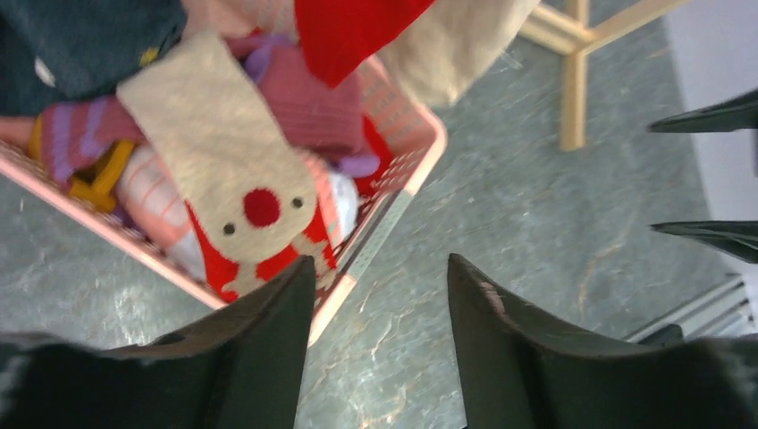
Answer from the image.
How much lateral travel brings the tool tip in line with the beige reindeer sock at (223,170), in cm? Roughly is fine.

left: 9

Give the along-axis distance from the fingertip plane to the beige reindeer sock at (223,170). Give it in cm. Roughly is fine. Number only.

8

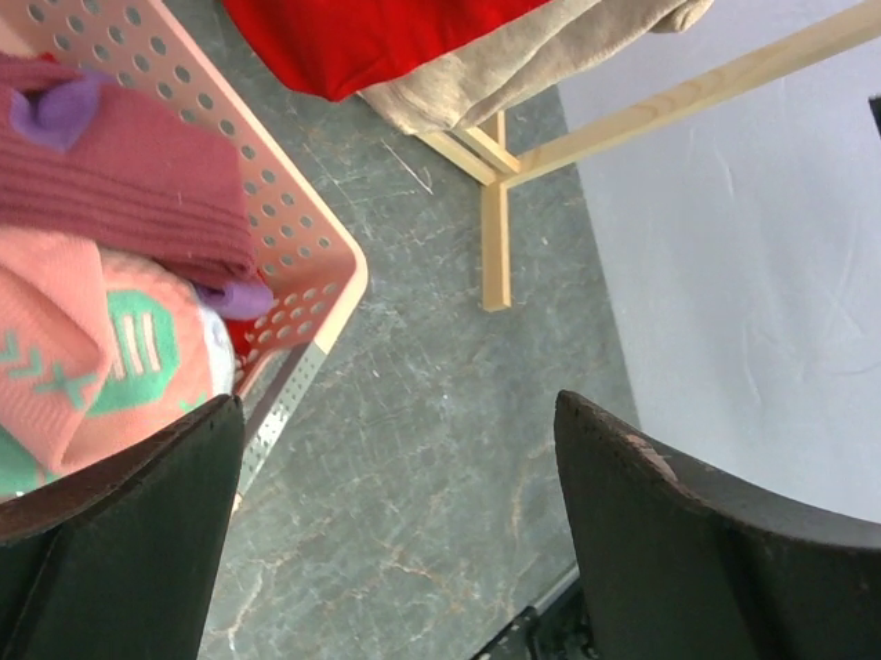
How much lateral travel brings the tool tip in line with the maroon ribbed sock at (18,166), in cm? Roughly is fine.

left: 13

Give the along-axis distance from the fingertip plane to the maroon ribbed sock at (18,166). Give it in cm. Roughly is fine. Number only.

10

